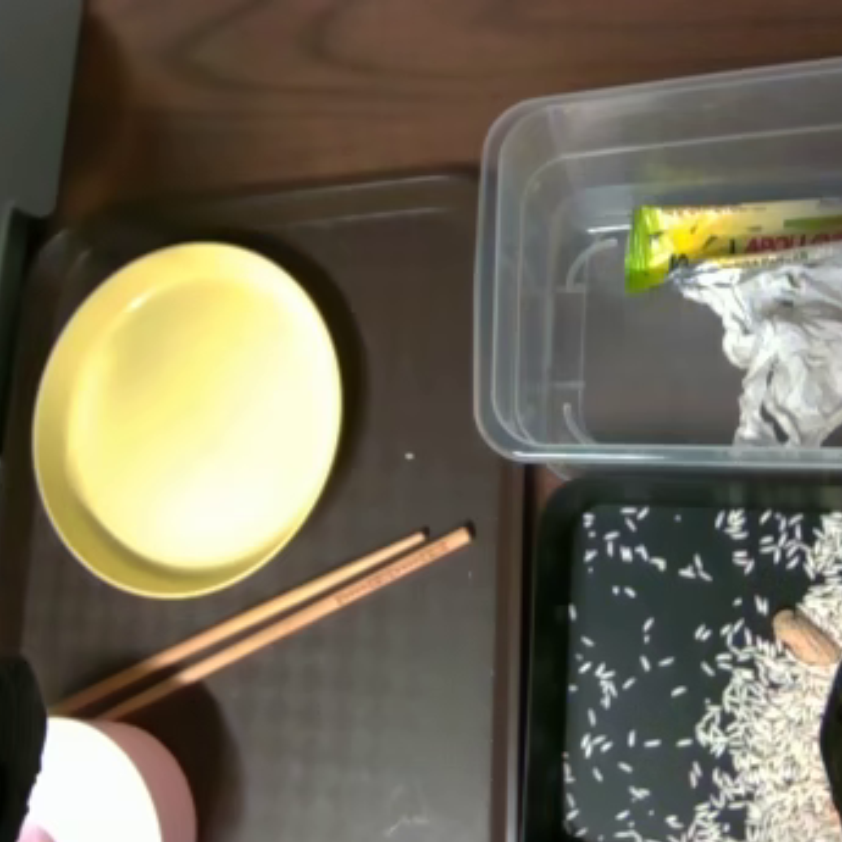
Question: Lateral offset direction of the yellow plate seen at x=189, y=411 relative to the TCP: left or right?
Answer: left

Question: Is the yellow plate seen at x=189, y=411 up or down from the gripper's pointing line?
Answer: down

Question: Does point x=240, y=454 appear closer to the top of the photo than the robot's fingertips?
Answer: yes

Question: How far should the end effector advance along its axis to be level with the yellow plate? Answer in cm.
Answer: ~32.1 cm

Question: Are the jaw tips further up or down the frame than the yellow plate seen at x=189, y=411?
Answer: down

